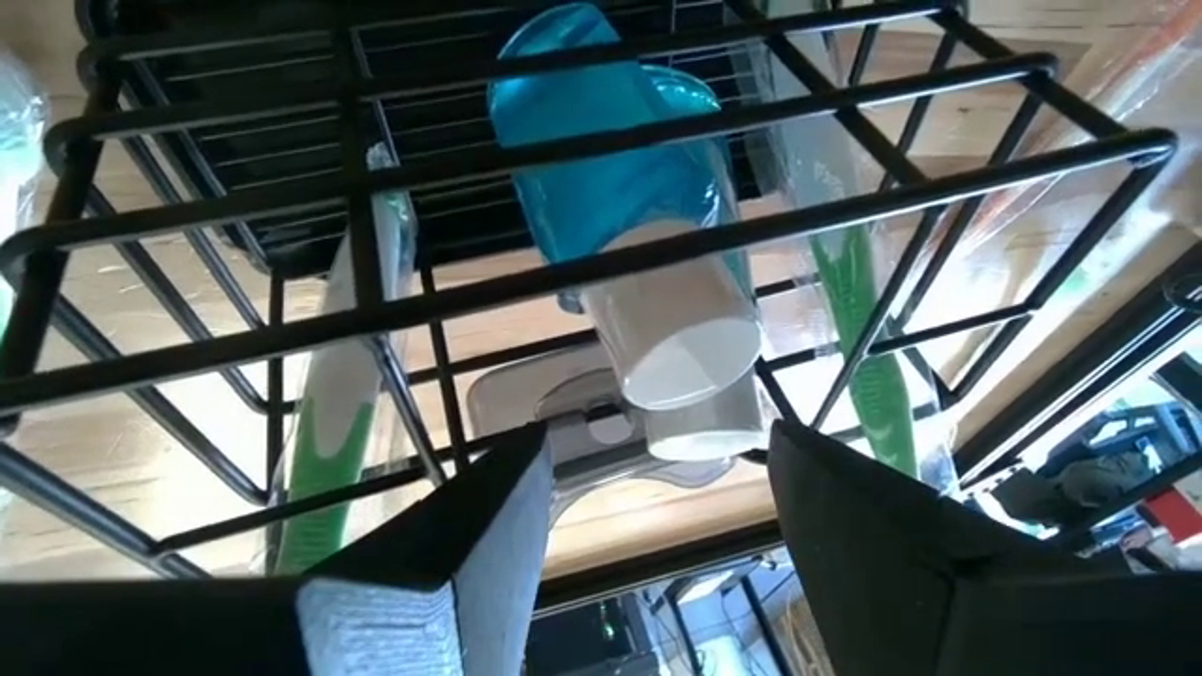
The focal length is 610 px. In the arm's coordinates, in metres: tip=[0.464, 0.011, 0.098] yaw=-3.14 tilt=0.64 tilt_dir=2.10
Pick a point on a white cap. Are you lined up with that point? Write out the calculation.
White cap: pixel (684, 342)
Going straight down, the gripper lands at: (668, 435)
Offset right in the image ≈ -0.001 m
Offset up in the image ≈ 0.031 m
Image right, in the arm's axes = (cos(yaw), sin(yaw)) = (cos(-3.14), sin(-3.14)) = (-1.000, -0.002)
Image up, in the arm's axes = (-sin(yaw), cos(yaw)) = (0.002, -1.000)
Move = offset right * image right + offset up * image up = -0.001 * (-1.000, -0.002) + 0.031 * (0.002, -1.000) = (0.001, -0.031) m
New position = tip + move = (0.464, 0.011) + (0.001, -0.031) = (0.465, -0.020) m
Length of the move = sqrt(0.001^2 + (-0.031)^2) = 0.031 m
Lined up (within 0.02 m)? 0.031 >= 0.02, so no
